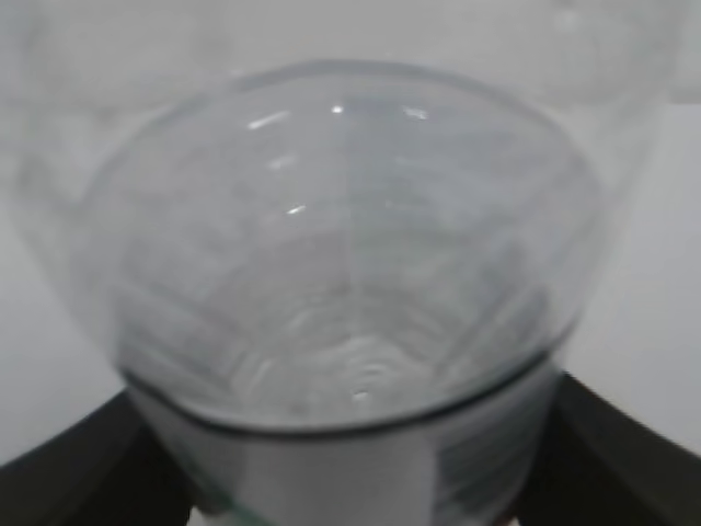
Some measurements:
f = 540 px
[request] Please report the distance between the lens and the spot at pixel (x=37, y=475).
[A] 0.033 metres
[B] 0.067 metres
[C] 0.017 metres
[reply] B
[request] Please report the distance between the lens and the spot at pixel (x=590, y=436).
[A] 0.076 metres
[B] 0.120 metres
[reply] A
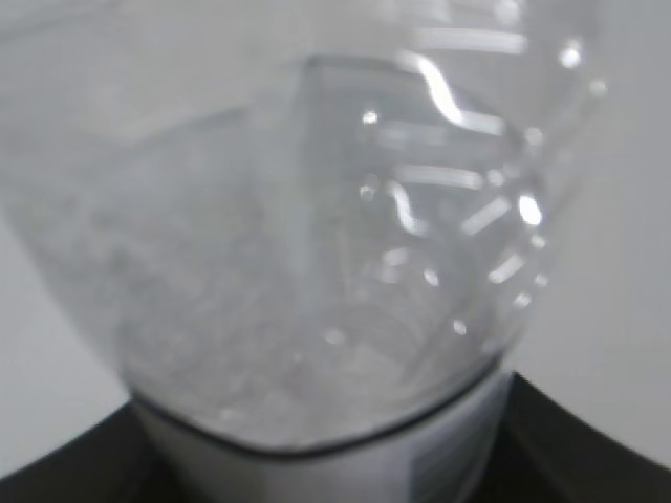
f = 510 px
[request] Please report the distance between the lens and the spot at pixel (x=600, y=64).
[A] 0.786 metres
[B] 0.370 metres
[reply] B
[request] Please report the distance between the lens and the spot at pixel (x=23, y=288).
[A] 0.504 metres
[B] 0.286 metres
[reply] B
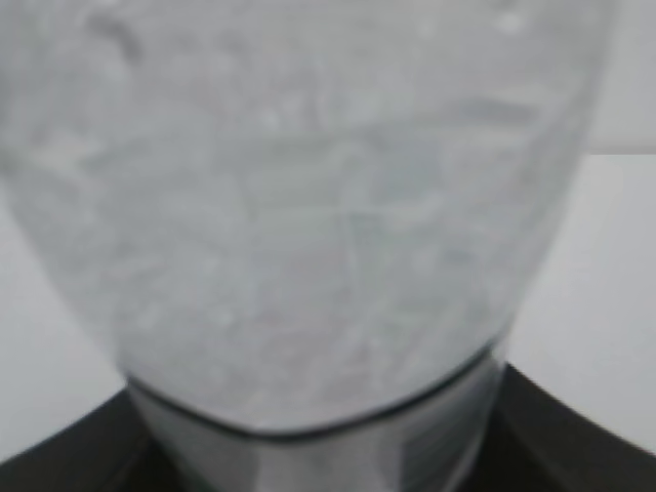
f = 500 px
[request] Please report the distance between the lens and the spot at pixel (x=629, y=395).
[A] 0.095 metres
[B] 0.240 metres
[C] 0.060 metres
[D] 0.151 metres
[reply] B
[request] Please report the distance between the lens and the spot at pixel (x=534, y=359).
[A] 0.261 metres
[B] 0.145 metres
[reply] A
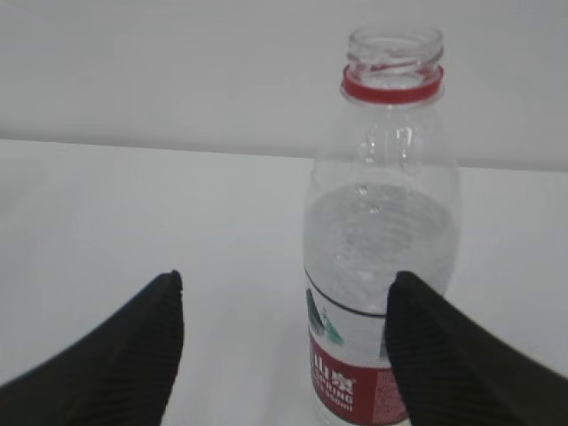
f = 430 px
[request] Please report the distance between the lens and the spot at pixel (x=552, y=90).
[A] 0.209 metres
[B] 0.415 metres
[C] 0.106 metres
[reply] B
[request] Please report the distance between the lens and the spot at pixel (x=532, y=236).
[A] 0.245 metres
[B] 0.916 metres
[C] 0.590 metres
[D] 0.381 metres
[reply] D
